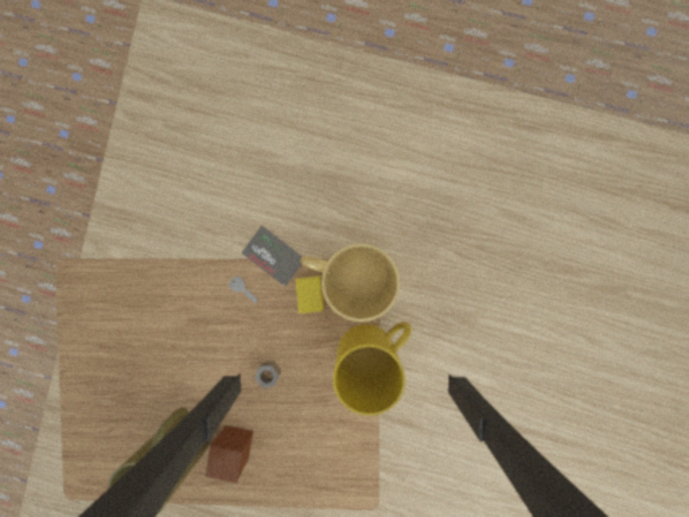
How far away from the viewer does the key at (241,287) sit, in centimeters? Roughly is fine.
Approximately 41 centimeters.
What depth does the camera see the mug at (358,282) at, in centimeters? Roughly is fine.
Somewhere near 41 centimeters.
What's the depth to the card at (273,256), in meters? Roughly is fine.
Roughly 0.41 meters.
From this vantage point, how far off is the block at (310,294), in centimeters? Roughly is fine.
Close to 39 centimeters.
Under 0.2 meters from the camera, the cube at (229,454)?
nope
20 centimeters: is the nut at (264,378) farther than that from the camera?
yep
